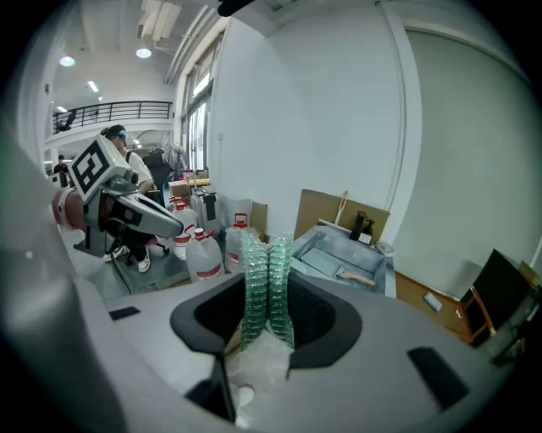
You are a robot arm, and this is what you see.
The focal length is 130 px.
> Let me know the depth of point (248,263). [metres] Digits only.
0.104
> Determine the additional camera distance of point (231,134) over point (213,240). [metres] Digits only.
0.565
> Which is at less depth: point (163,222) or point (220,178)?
point (163,222)
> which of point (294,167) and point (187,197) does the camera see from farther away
point (187,197)
